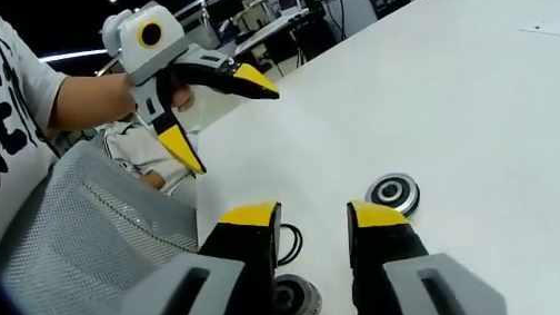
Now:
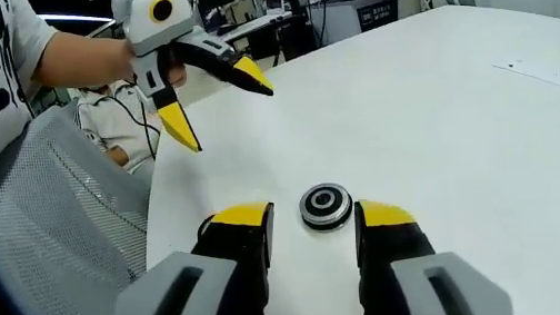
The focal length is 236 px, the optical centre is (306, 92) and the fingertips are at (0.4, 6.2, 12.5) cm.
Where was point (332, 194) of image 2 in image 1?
[399, 184]
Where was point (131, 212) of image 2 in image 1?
[176, 234]
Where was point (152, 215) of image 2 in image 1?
[200, 234]
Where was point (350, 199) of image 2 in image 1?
[417, 189]
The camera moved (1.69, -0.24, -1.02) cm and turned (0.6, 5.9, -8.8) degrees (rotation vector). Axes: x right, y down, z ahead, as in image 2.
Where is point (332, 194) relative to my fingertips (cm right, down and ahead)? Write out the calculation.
Same point in image 1: (399, 184)
Lens distortion: too large to triangulate
Estimated depth ≈ 18.0 cm
Right of the camera ≈ 2.2 cm
Down from the camera ≈ 8.4 cm
Offset = (right, down, depth) - fingertips = (2.2, 8.4, 18.0) - (0.4, 6.2, 12.5) = (1.8, 2.2, 5.5) cm
Would closing now pinch that exact spot? no
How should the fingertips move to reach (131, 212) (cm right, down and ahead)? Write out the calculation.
Same point in image 1: (176, 234)
Lens distortion: too large to triangulate
Estimated depth ≈ 21.1 cm
Right of the camera ≈ -22.4 cm
Down from the camera ≈ 15.4 cm
Offset = (right, down, depth) - fingertips = (-22.4, 15.4, 21.1) - (0.4, 6.2, 12.5) = (-22.8, 9.2, 8.6) cm
Would closing now pinch that exact spot? no
